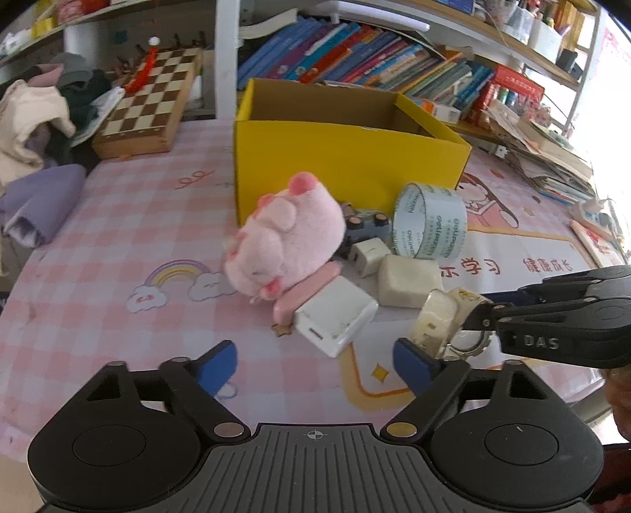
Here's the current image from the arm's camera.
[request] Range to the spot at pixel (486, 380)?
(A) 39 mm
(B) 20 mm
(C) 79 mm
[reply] C
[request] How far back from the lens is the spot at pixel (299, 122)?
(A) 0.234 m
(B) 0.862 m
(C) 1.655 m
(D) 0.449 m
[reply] A
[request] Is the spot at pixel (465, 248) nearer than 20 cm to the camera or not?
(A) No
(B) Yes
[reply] A
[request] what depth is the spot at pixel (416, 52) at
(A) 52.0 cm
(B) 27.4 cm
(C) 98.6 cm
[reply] A
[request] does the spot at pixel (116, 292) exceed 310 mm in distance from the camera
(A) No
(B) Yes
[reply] A
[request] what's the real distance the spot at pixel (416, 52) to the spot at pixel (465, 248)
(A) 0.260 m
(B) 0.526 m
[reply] B
